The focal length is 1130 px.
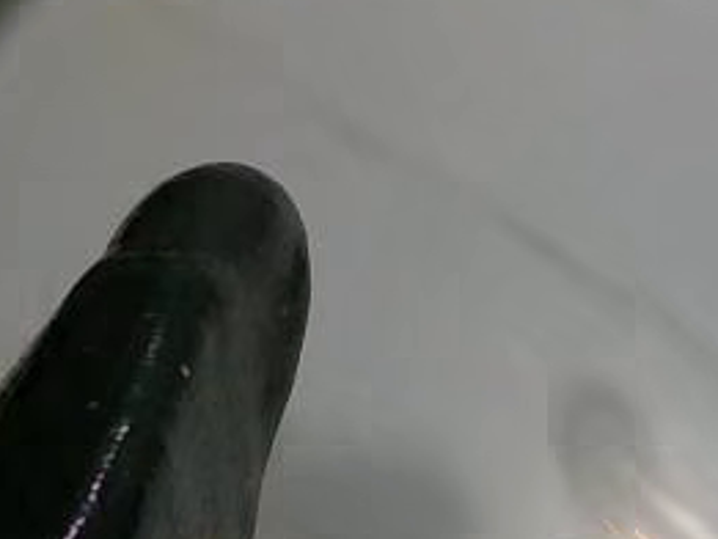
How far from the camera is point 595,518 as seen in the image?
0.594 ft

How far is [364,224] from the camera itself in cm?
24.1

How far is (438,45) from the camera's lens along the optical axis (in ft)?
1.009

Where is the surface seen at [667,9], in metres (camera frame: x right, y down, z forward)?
(0.093, -0.078, 0.327)

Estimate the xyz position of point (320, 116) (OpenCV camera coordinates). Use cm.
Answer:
(-0.9, -3.8, 27.5)

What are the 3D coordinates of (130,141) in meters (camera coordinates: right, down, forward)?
(-0.053, -0.030, 0.267)

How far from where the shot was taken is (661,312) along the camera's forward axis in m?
0.218

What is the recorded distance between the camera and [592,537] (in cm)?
17.8

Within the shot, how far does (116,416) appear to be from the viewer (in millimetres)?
67

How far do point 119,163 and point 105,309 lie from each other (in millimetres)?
189

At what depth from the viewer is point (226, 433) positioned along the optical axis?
3.12 inches

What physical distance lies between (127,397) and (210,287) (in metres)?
0.012

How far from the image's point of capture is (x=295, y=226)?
107mm

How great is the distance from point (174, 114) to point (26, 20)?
6.7 centimetres

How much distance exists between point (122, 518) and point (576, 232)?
18.6 cm

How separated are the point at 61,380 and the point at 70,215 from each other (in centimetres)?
17.8

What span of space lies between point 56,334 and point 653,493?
132 millimetres

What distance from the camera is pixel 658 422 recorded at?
19.6cm
